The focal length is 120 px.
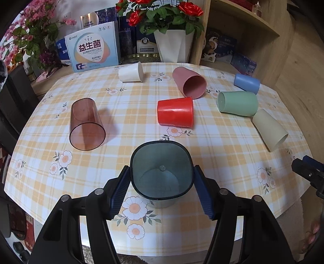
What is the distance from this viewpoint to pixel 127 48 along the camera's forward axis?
557 millimetres

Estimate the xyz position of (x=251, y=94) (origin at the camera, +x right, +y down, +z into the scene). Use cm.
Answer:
(24.2, -10.6, 25.5)

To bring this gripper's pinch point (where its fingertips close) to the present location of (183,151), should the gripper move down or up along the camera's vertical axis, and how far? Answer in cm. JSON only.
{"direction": "up", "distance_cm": 1.9}

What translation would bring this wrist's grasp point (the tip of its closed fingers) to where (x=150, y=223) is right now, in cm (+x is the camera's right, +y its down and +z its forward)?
(-1.6, 9.5, 2.1)

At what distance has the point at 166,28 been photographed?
30.5cm

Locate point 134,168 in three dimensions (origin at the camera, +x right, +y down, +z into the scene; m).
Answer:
(-0.025, 0.031, 0.112)

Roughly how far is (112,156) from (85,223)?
0.134m

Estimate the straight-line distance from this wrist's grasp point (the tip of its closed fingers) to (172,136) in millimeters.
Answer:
123

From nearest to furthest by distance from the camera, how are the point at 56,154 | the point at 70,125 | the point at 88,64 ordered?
the point at 70,125 → the point at 56,154 → the point at 88,64

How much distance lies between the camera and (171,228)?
0.147 m

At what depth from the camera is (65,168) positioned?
18.8 centimetres

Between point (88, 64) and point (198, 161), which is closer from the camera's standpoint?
point (198, 161)

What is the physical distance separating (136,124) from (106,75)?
29.0 cm

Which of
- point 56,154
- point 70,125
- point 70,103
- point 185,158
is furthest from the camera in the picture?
point 70,103

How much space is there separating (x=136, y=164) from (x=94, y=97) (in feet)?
0.996

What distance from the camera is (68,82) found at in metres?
0.391

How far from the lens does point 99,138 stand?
209 millimetres

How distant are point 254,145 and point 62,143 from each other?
17.97 inches

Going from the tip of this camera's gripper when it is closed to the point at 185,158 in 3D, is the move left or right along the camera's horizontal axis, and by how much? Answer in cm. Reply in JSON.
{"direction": "right", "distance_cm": 2.4}

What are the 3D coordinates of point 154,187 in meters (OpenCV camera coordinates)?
(-0.006, 0.048, 0.109)

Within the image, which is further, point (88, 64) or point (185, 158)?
point (88, 64)

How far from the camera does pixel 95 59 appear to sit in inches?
18.53

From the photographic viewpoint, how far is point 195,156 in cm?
22.3

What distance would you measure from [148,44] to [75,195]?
77.1cm

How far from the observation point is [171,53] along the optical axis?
434mm

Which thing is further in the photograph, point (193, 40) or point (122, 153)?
point (193, 40)

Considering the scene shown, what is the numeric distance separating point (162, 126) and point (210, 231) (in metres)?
0.220
